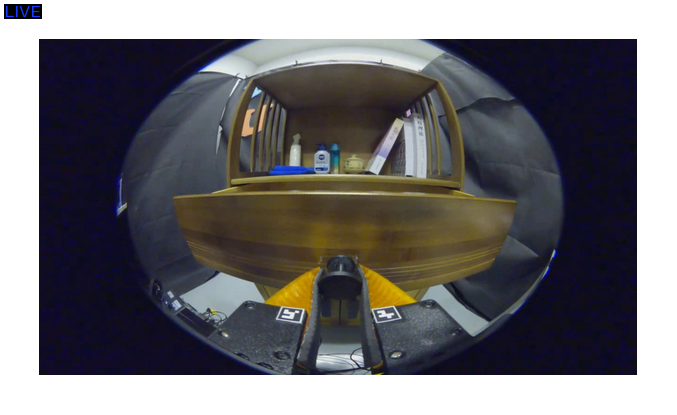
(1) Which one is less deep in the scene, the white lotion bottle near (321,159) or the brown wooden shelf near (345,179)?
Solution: The nearer one is the brown wooden shelf.
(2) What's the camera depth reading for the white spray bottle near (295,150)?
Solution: 21.3 in or so.
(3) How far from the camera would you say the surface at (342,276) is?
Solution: Looks like 3.8 in.
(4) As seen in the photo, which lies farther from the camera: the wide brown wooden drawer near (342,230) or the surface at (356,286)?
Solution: That would be the wide brown wooden drawer near (342,230).
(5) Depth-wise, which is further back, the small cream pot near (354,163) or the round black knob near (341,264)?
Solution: Probably the small cream pot.
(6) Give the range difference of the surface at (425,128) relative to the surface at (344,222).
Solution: Roughly 9.5 in.
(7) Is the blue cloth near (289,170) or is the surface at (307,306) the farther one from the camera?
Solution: That's the blue cloth near (289,170).
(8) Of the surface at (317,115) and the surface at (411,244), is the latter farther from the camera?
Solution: No.
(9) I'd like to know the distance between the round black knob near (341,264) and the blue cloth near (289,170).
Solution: It's about 17.3 in.
